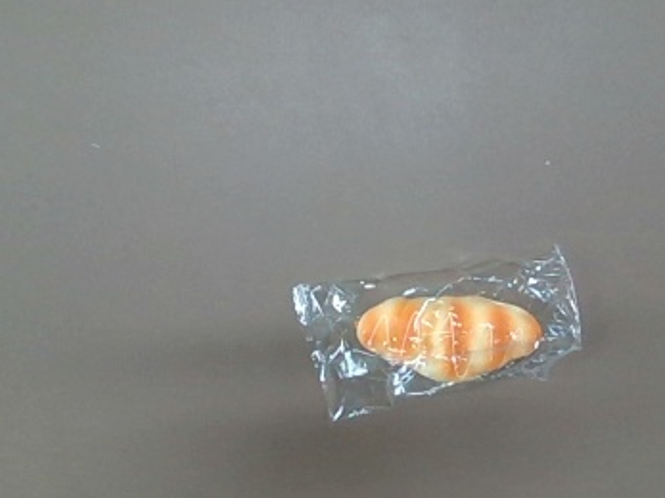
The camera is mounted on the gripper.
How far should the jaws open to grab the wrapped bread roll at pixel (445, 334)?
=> approx. 6.3 centimetres
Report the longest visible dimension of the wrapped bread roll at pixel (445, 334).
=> approx. 13.1 centimetres
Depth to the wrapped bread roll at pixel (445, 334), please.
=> approx. 52.3 centimetres
